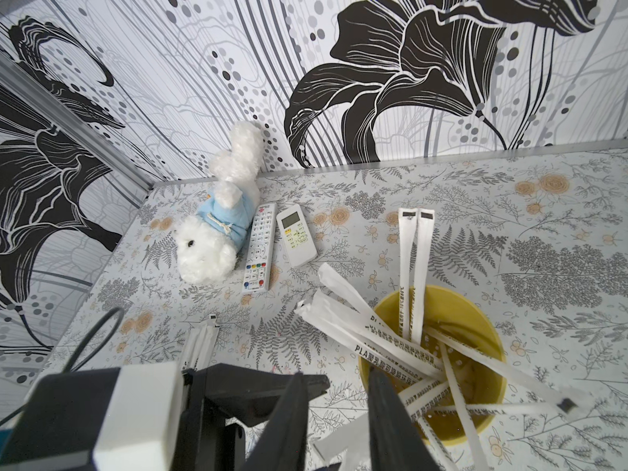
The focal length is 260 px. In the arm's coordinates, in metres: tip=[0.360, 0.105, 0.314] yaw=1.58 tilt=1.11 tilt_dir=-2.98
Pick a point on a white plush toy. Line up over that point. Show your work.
White plush toy: pixel (212, 232)
Going straight down, the gripper lands at: (408, 424)
Gap right in the image ≈ -0.298 m
Gap up in the image ≈ 0.260 m
Image right, in the arm's axes = (cos(yaw), sin(yaw)) = (cos(1.58), sin(1.58)) = (-0.009, 1.000)
Image up, in the arm's axes = (-sin(yaw), cos(yaw)) = (-1.000, -0.009)
Move = gap right * image right + gap up * image up = -0.298 * (-0.009, 1.000) + 0.260 * (-1.000, -0.009) = (-0.257, -0.300) m
Target = tip + move = (0.360, 0.105) + (-0.257, -0.300) = (0.103, -0.195) m
Distance to move = sqrt((-0.257)^2 + (-0.300)^2) = 0.395 m
Lined up to begin with (within 0.02 m)? 0.395 >= 0.02, so no
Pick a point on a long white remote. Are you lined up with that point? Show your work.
Long white remote: pixel (256, 277)
Going straight down, the gripper lands at: (408, 424)
Gap right in the image ≈ -0.238 m
Gap up in the image ≈ 0.205 m
Image right, in the arm's axes = (cos(yaw), sin(yaw)) = (cos(1.58), sin(1.58)) = (-0.009, 1.000)
Image up, in the arm's axes = (-sin(yaw), cos(yaw)) = (-1.000, -0.009)
Move = gap right * image right + gap up * image up = -0.238 * (-0.009, 1.000) + 0.205 * (-1.000, -0.009) = (-0.203, -0.240) m
Target = tip + move = (0.360, 0.105) + (-0.203, -0.240) = (0.157, -0.135) m
Distance to move = sqrt((-0.203)^2 + (-0.240)^2) = 0.314 m
Lined up (within 0.02 m)? 0.314 >= 0.02, so no
